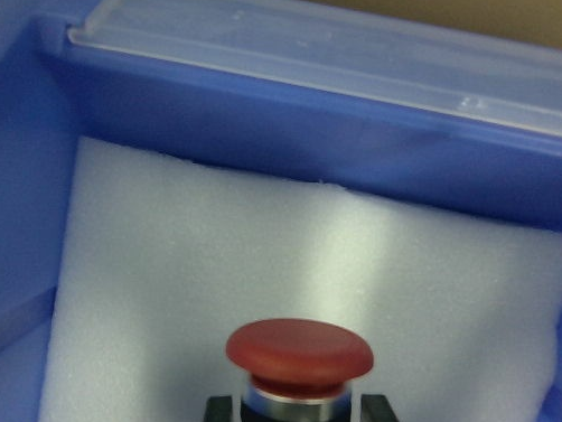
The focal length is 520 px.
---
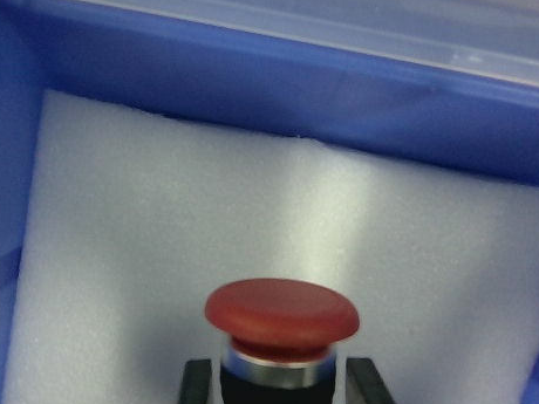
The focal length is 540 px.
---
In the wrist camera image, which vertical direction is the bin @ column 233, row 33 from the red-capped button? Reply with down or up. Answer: up
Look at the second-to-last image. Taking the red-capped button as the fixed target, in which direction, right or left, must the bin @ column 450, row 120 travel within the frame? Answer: left
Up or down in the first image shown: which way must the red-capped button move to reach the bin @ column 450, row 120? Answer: up
